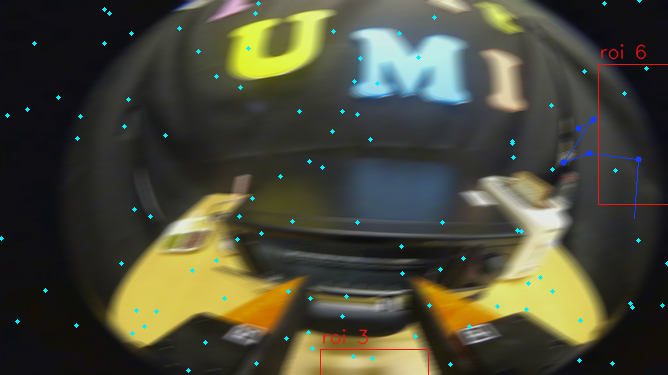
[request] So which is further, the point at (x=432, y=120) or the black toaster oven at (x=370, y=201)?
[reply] The point at (x=432, y=120).
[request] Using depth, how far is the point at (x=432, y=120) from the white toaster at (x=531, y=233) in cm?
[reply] About 45.5cm.
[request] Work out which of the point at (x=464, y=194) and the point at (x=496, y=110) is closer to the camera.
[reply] The point at (x=464, y=194).
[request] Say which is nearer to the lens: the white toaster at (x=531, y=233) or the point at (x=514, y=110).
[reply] The white toaster at (x=531, y=233).
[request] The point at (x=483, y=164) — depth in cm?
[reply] About 55.3cm.
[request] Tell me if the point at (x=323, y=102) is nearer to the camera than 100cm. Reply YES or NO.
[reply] YES.
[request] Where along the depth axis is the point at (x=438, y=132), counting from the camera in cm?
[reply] About 53.1cm.
